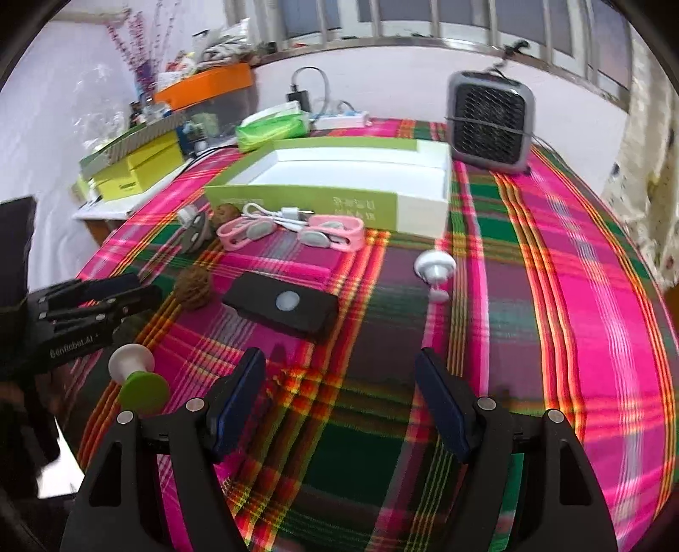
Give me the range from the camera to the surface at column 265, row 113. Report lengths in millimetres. 407
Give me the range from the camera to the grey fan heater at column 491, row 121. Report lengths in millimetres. 228
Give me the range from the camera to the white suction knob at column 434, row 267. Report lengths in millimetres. 148
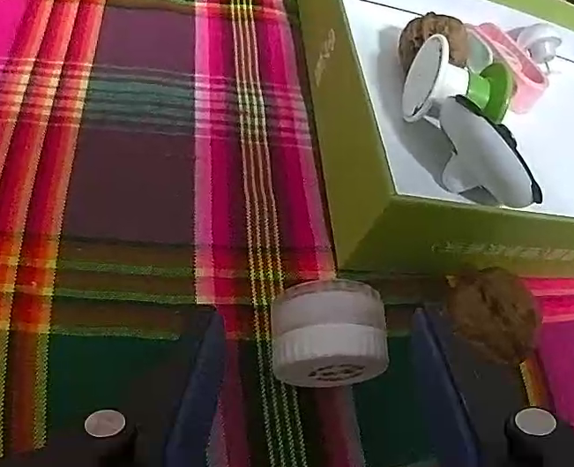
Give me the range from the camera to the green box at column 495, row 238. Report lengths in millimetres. 144
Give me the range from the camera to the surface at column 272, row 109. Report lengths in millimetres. 182
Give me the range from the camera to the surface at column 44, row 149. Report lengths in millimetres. 148
